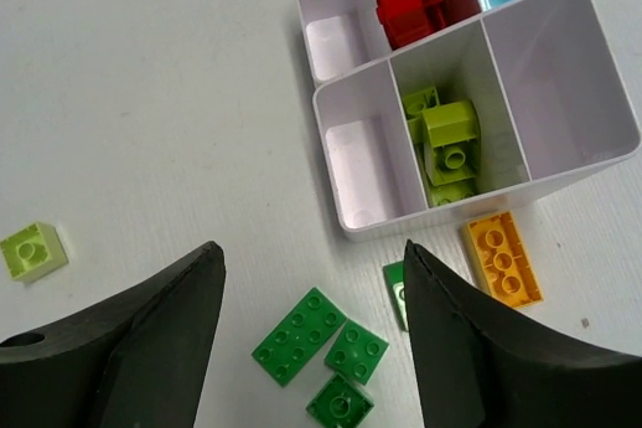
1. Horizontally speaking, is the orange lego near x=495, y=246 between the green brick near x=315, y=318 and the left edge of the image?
No
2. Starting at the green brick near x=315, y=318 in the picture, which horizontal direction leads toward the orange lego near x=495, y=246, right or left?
Right
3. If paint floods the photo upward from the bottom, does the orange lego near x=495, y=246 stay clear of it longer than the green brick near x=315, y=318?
Yes
